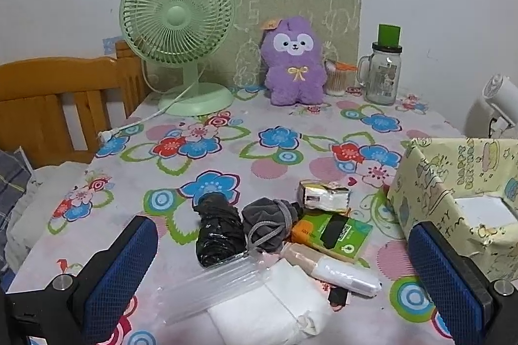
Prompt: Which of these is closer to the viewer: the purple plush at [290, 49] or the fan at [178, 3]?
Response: the fan

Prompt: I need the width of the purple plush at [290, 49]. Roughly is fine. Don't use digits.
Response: one hundred twenty-two millimetres

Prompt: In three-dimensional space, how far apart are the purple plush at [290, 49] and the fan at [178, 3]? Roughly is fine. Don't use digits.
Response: two hundred seventy-two millimetres

